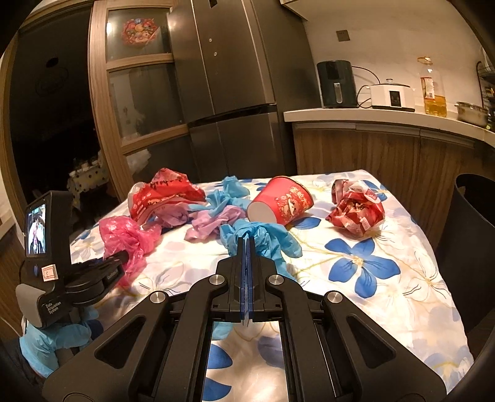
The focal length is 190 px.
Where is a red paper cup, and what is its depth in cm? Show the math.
Pixel: (284, 200)
Edges: (261, 190), (294, 219)
Size in pixels = √((294 − 261)² + (219 − 190)²) = 44 px
True size ≈ 6.2 cm
Distance from the camera = focal length × true size ÷ size in pixels = 190 × 6.2 ÷ 44 = 26.8 cm
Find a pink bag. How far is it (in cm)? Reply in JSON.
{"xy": [121, 233], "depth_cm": 22.3}
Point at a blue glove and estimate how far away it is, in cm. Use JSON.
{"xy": [279, 237], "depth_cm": 15.5}
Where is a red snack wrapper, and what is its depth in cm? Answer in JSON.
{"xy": [359, 210], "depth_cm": 22.5}
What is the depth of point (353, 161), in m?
0.726
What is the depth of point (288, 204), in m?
0.251
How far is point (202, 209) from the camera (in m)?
0.292
